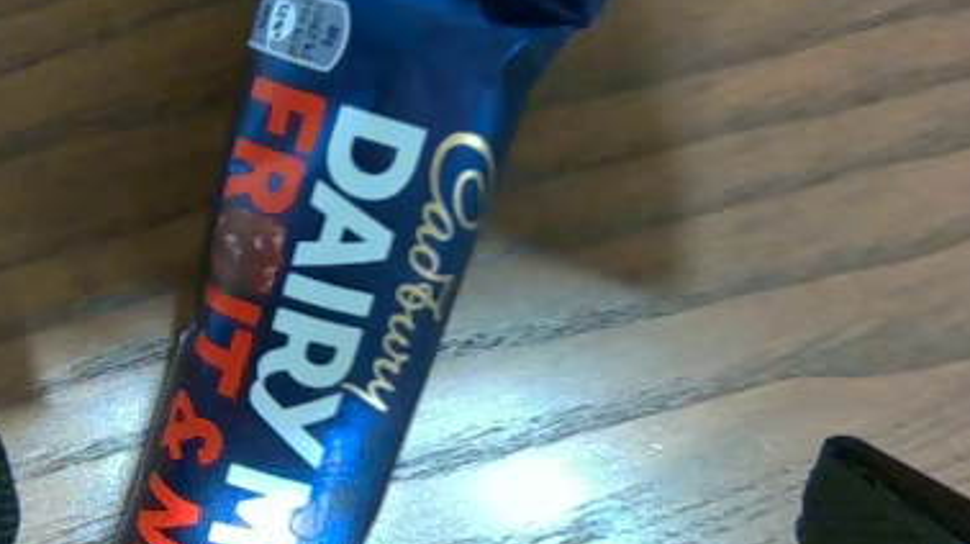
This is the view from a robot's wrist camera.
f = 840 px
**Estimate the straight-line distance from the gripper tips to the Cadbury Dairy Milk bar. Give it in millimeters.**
50

